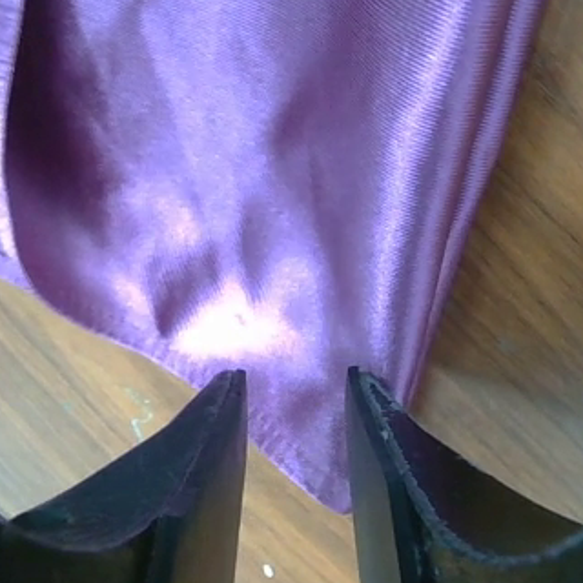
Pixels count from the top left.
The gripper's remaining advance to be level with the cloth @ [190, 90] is 4.8 cm.
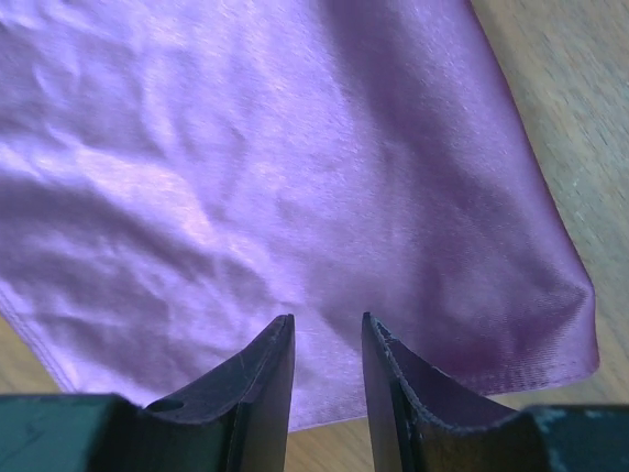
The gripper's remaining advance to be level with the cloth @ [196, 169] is 4.5 cm.
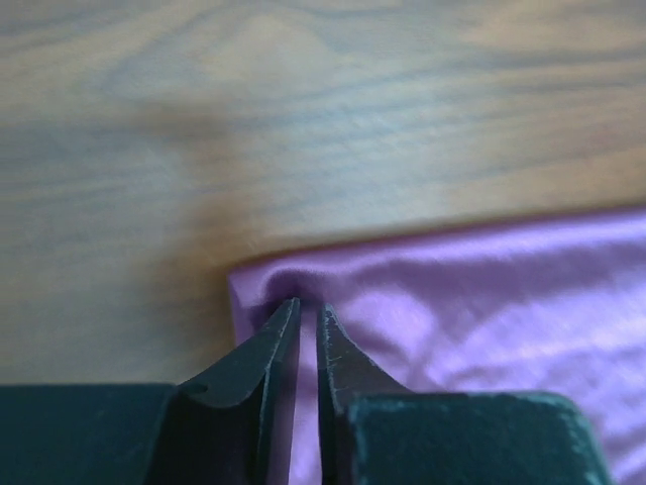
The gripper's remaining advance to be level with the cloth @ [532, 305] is 2.6 cm.
